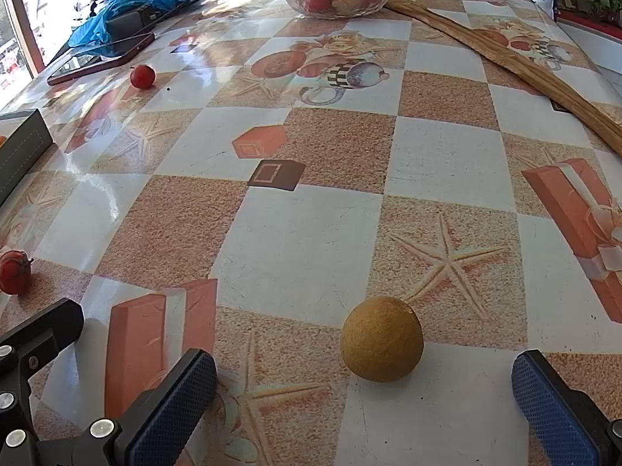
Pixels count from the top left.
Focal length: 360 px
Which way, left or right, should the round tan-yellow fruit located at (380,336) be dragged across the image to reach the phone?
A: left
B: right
A
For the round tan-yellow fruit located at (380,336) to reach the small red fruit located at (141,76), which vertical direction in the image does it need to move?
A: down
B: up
B
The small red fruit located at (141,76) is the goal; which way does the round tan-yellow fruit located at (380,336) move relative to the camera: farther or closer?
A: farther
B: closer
A
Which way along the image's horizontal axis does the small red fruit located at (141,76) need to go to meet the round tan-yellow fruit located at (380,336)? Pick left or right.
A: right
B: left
A
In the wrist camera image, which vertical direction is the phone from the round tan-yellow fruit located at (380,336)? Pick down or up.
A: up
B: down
A
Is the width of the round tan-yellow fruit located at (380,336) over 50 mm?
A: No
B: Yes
A
